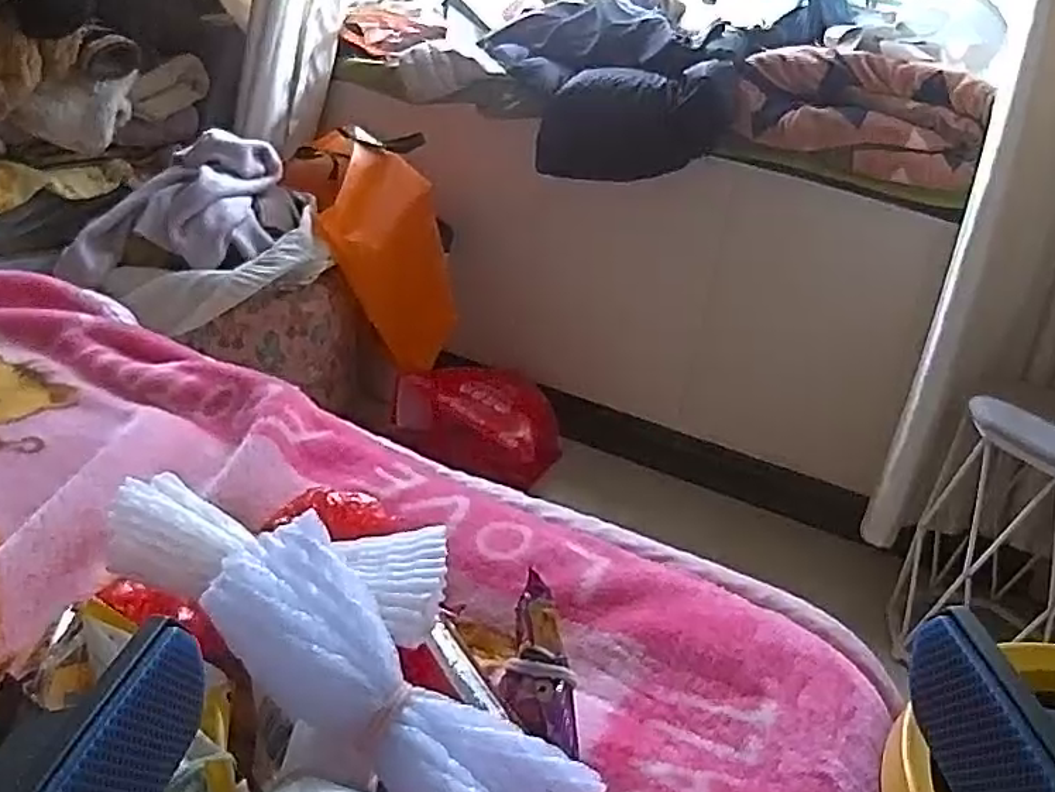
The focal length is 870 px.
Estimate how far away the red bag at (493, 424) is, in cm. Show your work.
True span ≈ 35.5 cm
Edges: (392, 388), (561, 448)
Span in the image = √((561 − 392)² + (448 − 388)²) = 179 px
Distance = focal length × true span / span in the image = 870 × 35.5 / 179 = 172.5 cm
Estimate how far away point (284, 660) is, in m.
0.247
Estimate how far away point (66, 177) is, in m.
1.532
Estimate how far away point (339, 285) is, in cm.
155.0
